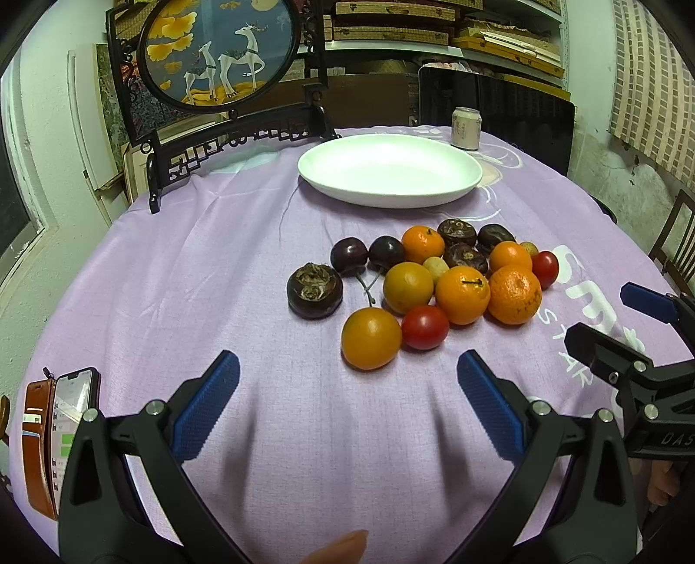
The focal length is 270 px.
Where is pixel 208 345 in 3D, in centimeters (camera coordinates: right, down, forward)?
(-10.3, 5.2, 17.4)

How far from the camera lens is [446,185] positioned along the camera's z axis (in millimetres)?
333

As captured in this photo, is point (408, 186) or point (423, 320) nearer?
point (423, 320)

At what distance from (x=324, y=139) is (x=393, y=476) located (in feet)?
1.977

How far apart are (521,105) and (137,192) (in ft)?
7.120

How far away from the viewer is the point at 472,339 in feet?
0.559

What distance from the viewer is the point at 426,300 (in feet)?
0.572

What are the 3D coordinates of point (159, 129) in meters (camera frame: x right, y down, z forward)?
(-0.944, -0.735, 0.937)

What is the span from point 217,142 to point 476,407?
0.549 meters

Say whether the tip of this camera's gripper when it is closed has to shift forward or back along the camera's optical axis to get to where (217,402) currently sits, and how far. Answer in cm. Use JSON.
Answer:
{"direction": "back", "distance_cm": 4.5}

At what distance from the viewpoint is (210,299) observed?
0.207 meters

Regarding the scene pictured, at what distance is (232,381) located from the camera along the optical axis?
101 mm

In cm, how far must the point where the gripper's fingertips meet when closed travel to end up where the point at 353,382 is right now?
3.9

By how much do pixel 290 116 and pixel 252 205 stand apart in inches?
10.72

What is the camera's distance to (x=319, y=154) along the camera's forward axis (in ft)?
1.265

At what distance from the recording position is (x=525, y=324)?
0.173m

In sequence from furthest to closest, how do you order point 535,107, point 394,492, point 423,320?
point 535,107
point 423,320
point 394,492

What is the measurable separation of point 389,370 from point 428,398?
0.030 meters

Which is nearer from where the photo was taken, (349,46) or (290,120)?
(290,120)

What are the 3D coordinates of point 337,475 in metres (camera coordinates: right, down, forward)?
(-0.005, 0.105, 0.111)

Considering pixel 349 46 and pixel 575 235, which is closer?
pixel 575 235

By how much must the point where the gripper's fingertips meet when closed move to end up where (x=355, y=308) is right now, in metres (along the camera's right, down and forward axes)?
(0.006, -0.011, 0.066)

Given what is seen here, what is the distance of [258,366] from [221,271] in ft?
0.368

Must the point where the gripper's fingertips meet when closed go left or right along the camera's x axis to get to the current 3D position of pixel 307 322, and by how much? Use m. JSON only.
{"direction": "left", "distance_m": 0.029}

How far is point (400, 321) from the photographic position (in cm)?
18.4

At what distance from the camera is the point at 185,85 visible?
31.2cm

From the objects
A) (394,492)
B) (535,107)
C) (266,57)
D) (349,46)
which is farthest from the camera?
(535,107)
